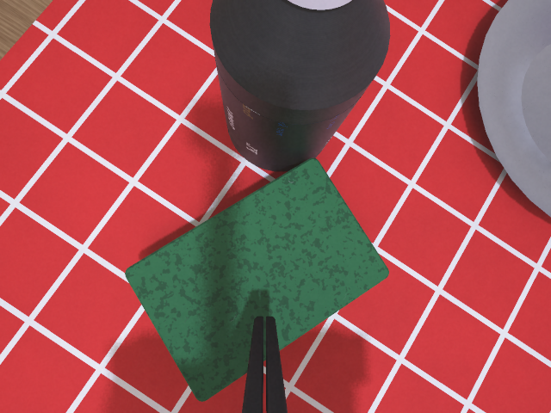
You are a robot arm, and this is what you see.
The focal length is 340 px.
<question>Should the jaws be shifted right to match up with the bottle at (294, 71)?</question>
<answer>yep</answer>
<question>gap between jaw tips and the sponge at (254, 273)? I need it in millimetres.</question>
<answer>31 mm</answer>
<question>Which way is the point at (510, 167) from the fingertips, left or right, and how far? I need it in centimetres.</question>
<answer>right: 14.2 cm</answer>
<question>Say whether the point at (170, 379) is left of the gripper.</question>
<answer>yep</answer>
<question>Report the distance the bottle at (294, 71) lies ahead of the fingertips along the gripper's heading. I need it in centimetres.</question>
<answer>1.5 cm</answer>
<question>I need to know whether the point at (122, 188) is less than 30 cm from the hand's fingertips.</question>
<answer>yep</answer>
